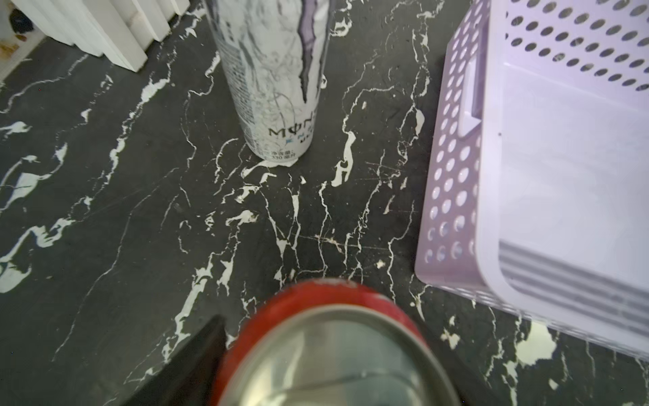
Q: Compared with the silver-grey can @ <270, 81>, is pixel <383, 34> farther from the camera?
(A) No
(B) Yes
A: (B) Yes
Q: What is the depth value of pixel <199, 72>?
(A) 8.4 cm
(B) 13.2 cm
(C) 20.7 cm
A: (C) 20.7 cm
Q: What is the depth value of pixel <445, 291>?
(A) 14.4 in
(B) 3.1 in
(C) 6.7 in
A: (C) 6.7 in
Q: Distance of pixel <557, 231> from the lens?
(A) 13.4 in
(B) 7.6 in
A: (B) 7.6 in
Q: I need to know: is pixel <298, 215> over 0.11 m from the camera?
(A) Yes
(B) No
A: (A) Yes
